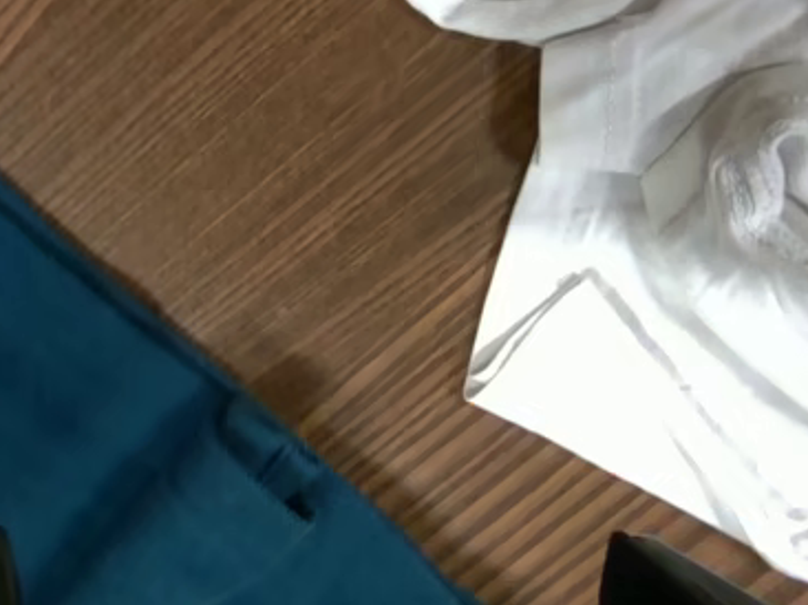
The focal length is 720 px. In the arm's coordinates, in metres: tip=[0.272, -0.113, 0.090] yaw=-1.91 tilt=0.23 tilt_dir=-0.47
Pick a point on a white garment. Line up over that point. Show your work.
White garment: at (758, 336)
Going straight down, the gripper lands at: (316, 357)
Offset right in the image ≈ 0.111 m
Offset up in the image ≈ 0.010 m
Image right, in the arm's axes = (cos(yaw), sin(yaw)) = (cos(-1.91), sin(-1.91)) = (-0.333, -0.943)
Image up, in the arm's axes = (-sin(yaw), cos(yaw)) = (0.943, -0.333)
Move = offset right · image right + offset up · image up = 0.111 · (-0.333, -0.943) + 0.010 · (0.943, -0.333) = (-0.028, -0.108) m
Target = tip + move = (0.272, -0.113) + (-0.028, -0.108) = (0.244, -0.221) m
Length of the move = √((-0.028)² + (-0.108)²) = 0.112 m
Lined up before the move (within 0.02 m)? 0.112 ≥ 0.02, so no
